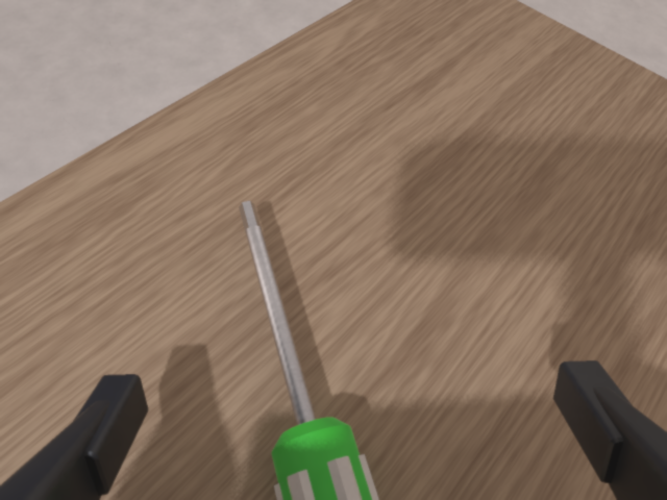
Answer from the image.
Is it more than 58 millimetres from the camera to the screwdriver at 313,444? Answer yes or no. Yes.
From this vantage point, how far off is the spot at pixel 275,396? The spot at pixel 275,396 is at a depth of 133 millimetres.
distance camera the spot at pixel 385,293 From where the picture was taken, the spot at pixel 385,293 is about 152 millimetres away.
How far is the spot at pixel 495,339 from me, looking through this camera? Looking through the camera, the spot at pixel 495,339 is about 147 millimetres away.
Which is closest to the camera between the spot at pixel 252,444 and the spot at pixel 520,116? Of the spot at pixel 252,444 and the spot at pixel 520,116, the lower depth value goes to the spot at pixel 252,444.
